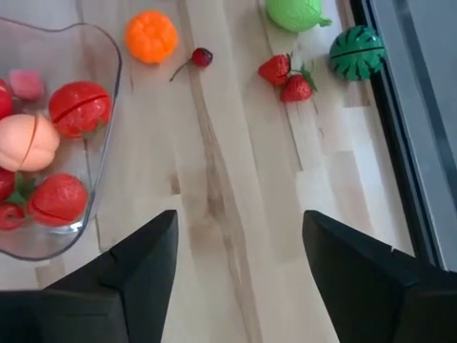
Input: For someone opposite the camera, to bring the dark green melon closer to the cherry at pixel 200,57, should I say move it to your left or right?
Output: right
Input: Would you disagree or agree that, from the camera's view, the dark green melon is not on the gripper's left?
Output: agree
